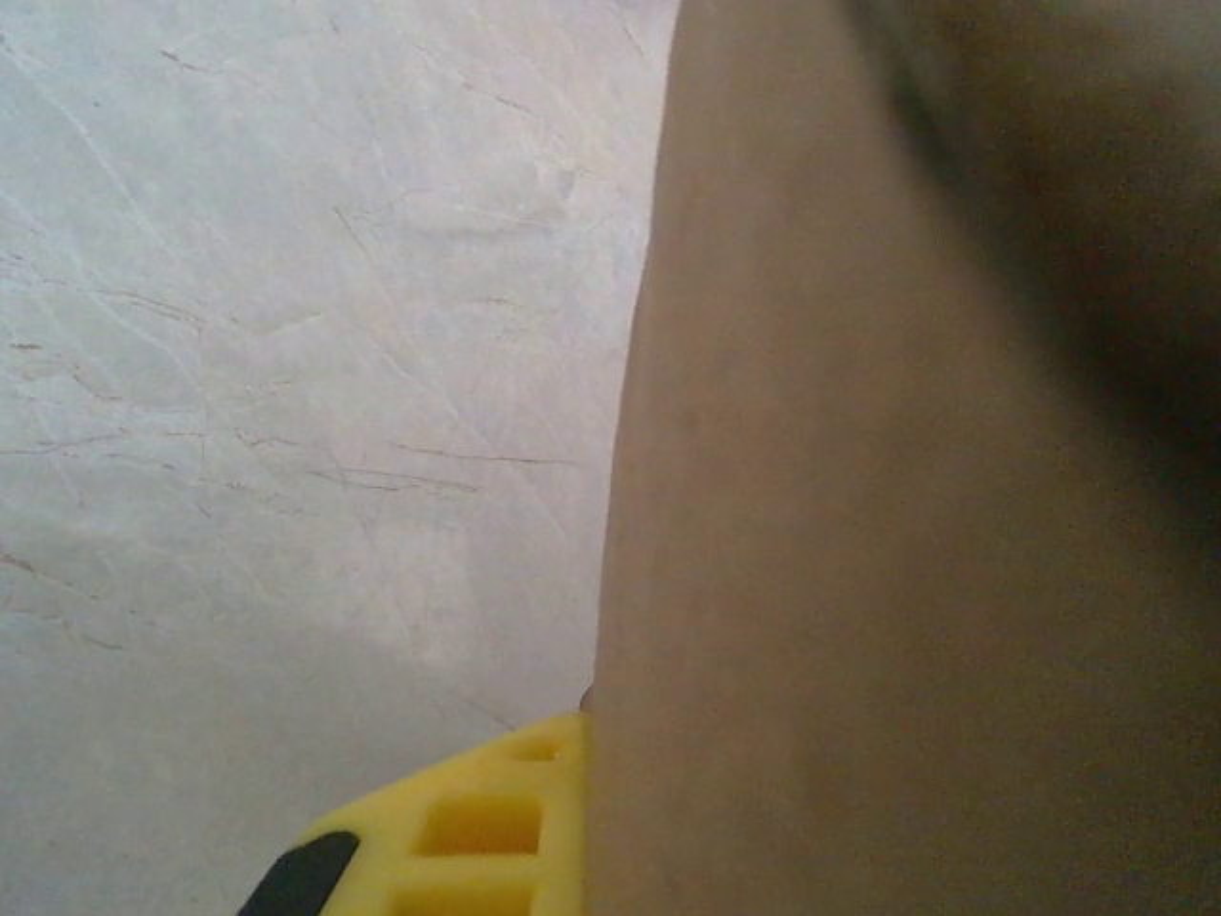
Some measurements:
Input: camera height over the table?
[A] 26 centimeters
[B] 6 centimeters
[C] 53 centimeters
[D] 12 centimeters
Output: [D] 12 centimeters
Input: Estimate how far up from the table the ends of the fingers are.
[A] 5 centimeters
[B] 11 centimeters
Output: [A] 5 centimeters
